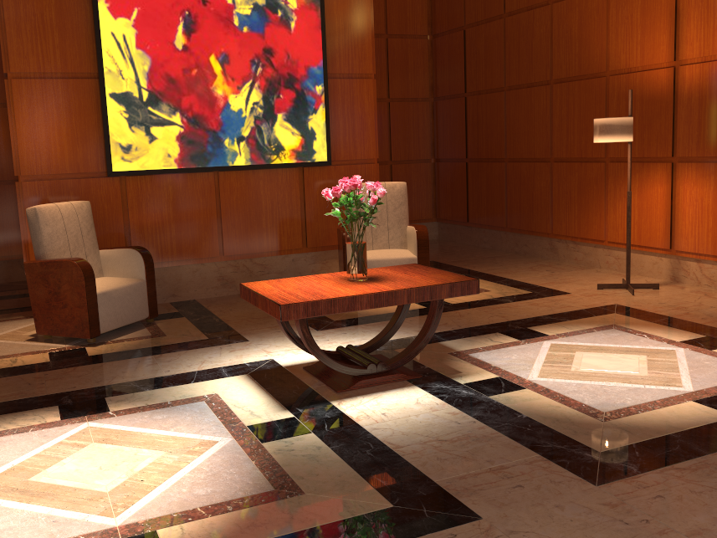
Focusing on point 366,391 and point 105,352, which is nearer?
point 366,391

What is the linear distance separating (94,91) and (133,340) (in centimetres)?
216

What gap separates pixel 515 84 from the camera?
8188 millimetres

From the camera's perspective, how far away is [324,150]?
684cm

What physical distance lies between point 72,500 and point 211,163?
402 cm

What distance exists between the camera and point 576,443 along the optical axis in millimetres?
3172

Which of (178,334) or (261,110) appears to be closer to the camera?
(178,334)

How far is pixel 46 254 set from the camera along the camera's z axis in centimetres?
533

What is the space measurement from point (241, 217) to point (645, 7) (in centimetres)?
399

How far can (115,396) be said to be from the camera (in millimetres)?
4033

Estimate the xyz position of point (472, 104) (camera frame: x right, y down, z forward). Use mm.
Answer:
(1382, -2003, 8988)

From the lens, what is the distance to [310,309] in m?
3.71

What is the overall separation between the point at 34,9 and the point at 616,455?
5276 mm

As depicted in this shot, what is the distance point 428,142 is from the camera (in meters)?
9.84

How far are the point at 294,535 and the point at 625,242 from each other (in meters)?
5.33

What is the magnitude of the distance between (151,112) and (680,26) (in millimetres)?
4449

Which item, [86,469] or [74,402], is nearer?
[86,469]

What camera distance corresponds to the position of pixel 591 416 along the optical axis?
348 cm

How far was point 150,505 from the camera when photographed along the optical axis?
9.05ft

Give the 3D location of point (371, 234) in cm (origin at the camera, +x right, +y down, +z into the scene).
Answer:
(11, -31, 660)

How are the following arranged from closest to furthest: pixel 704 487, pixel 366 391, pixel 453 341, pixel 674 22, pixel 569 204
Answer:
pixel 704 487
pixel 366 391
pixel 453 341
pixel 674 22
pixel 569 204

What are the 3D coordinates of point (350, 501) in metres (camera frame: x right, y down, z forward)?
(-0.03, 0.85, 2.73)

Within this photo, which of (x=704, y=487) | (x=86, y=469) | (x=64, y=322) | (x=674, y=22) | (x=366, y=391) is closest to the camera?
(x=704, y=487)
